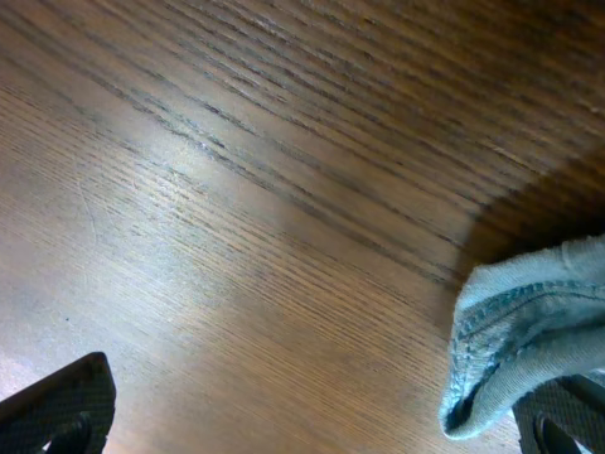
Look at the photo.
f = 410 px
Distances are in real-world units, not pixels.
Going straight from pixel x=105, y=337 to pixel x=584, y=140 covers 186 millimeters.
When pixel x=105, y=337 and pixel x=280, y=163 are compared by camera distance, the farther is pixel x=105, y=337.
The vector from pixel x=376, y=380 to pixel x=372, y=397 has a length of 9 millimeters.
